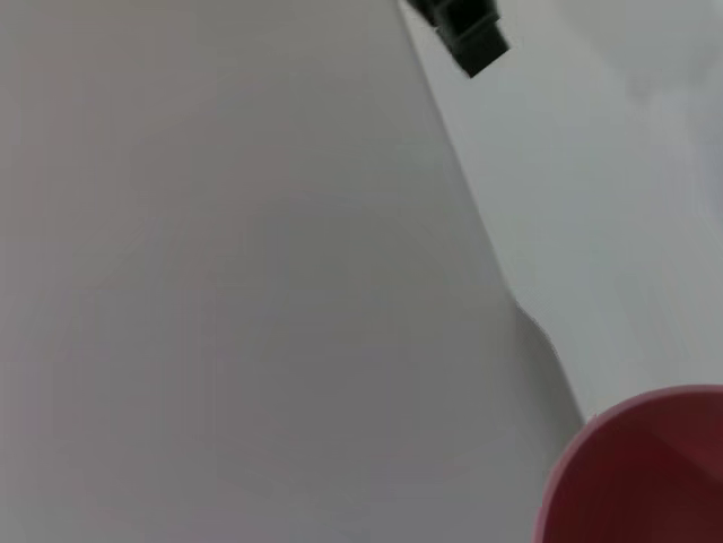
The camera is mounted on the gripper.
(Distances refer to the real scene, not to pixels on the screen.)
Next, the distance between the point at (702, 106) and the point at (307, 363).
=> Around 26.2 cm.
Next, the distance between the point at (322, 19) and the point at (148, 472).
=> Around 39.6 cm.
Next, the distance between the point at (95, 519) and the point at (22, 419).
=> Around 6.9 cm.
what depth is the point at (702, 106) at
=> Around 31.5 cm.
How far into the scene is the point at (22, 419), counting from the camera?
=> Around 38.4 cm.
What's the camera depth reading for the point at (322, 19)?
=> Around 59.2 cm.
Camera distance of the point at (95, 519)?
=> Around 37.3 cm.
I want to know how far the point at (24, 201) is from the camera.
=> Around 43.6 cm.
